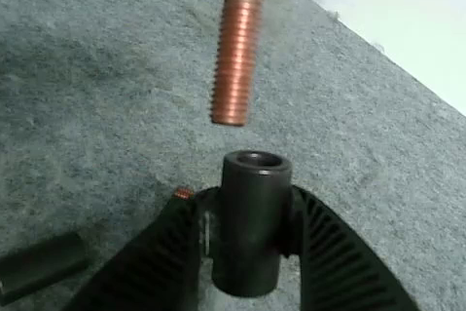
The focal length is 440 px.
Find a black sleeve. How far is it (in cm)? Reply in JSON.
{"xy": [255, 174], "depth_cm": 11.6}
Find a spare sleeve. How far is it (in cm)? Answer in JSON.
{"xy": [38, 266], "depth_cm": 18.0}
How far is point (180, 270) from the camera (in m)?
0.092
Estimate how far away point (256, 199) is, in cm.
11.7
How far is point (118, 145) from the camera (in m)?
0.252
